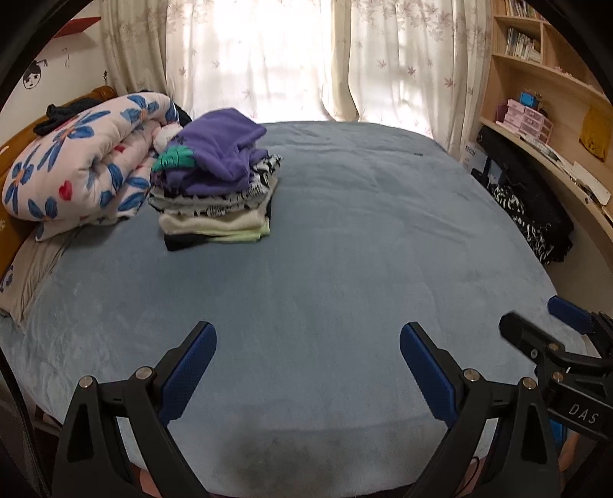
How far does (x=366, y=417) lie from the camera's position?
0.896ft

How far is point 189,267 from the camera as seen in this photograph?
0.477m

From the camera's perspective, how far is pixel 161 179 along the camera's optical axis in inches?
16.03

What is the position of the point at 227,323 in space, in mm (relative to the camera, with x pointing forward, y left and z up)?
(386, 137, -112)

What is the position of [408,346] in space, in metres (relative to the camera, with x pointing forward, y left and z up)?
(0.100, -0.049, -0.042)

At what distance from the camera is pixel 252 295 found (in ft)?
1.414

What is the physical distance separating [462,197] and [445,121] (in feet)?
2.465

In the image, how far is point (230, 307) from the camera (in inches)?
16.16

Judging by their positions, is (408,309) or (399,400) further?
(408,309)

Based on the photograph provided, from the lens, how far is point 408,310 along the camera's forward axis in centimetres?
40.2

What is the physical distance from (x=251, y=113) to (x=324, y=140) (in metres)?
0.519

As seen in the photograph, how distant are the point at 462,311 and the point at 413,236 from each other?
0.228m

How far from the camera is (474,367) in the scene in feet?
1.009

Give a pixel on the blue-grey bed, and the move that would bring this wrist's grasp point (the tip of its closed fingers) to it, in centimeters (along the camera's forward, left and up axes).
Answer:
(345, 249), offset (38.3, -8.8, 5.7)

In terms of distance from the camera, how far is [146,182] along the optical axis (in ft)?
2.195

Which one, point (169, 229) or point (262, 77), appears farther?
point (262, 77)

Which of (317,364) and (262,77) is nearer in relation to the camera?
(317,364)

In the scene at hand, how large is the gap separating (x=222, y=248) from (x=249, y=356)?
27.3 centimetres
